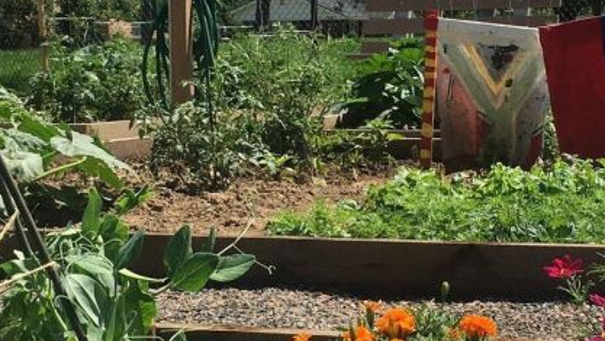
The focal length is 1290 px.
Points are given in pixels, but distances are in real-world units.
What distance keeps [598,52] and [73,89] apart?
15.0 feet

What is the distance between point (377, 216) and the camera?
20.3 feet

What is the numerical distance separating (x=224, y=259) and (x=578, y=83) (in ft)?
23.2

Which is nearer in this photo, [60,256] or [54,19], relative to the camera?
[60,256]

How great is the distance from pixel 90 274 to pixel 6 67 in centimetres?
1862

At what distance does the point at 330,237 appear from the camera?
593 centimetres

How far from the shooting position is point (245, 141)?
827cm

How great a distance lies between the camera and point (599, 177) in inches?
278

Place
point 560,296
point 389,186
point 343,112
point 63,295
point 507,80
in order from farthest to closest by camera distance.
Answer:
point 343,112
point 507,80
point 389,186
point 560,296
point 63,295

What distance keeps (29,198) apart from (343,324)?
105 inches

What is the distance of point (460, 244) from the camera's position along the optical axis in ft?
17.6

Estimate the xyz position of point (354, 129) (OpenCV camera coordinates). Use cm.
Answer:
(40, -31, 980)

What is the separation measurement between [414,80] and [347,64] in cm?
190

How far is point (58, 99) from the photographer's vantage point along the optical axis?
10855 mm

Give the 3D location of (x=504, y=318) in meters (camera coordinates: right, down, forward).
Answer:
(0.76, 0.56, 4.82)

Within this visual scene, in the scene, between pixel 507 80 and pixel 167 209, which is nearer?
pixel 167 209

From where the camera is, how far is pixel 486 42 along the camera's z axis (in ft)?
29.0

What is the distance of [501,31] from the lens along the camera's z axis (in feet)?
28.7

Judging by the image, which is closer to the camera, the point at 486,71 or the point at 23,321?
the point at 23,321

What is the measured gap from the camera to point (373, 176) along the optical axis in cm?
892

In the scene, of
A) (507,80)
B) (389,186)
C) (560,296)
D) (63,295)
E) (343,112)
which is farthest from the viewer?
(343,112)

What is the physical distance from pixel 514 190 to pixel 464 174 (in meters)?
1.79

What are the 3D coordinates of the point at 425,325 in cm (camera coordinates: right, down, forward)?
(33, 41, 340)
